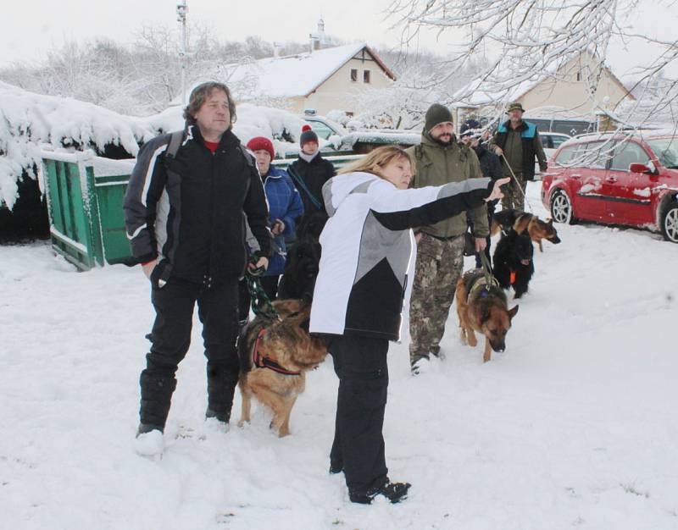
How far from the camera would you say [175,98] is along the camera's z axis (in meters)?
35.8

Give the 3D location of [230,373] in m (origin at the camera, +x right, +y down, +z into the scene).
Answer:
(-0.64, 0.64, 3.48)

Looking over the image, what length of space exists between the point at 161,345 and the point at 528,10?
12.1ft

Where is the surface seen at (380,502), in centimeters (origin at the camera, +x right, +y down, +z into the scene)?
(20, 113, 280)

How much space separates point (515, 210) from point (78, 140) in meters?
6.24

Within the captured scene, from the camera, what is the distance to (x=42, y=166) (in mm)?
8430

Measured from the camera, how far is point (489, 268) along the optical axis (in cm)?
571

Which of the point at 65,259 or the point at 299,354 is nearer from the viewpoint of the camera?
the point at 299,354

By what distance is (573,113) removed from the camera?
231 inches

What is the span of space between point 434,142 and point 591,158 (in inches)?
60.8

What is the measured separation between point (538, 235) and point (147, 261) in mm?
6184

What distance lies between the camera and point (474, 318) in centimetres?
501

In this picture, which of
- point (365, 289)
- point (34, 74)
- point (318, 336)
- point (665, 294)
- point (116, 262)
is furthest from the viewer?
point (34, 74)

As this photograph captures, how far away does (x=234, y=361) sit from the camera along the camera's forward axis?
11.4 ft

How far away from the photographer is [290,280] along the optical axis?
4.61 m

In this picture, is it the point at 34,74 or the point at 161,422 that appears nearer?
the point at 161,422

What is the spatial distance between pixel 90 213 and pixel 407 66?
434cm

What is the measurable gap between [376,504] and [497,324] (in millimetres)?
2448

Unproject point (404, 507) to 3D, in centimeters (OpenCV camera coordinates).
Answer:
(31, 116, 280)

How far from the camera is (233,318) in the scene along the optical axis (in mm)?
3357

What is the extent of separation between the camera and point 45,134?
8.48m

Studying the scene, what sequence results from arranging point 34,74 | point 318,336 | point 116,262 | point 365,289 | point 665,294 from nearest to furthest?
1. point 365,289
2. point 318,336
3. point 665,294
4. point 116,262
5. point 34,74

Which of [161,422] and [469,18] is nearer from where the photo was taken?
[161,422]
